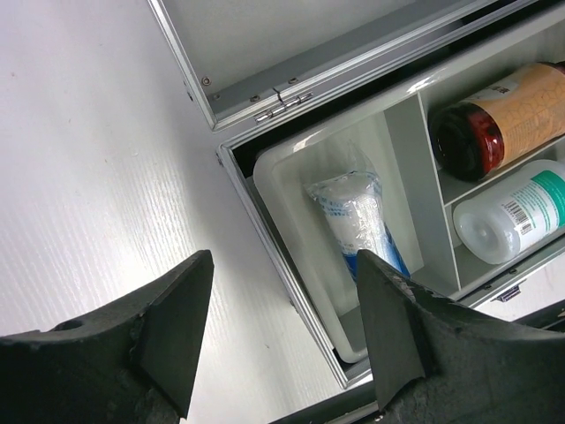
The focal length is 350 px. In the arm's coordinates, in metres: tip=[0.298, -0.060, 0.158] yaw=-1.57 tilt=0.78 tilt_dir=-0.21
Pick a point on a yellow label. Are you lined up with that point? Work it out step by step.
Yellow label: at (524, 103)
Spot straight below the gripper: (268, 239)
Offset right in the image: about 0.147 m
Offset up in the image: about 0.074 m
Image right, in the arm's axes = (cos(yaw), sin(yaw)) = (cos(-1.57), sin(-1.57)) = (0.001, -1.000)
Image up, in the arm's axes = (-sin(yaw), cos(yaw)) = (1.000, 0.001)
Move = offset right * image right + offset up * image up = 0.147 * (0.001, -1.000) + 0.074 * (1.000, 0.001) = (0.074, -0.147) m
Goal = tip + move = (0.298, -0.060) + (0.074, -0.147) = (0.372, -0.207) m
Distance to move = sqrt(0.074^2 + (-0.147)^2) = 0.165 m
Lined up (within 0.02 m)? 0.165 >= 0.02, so no
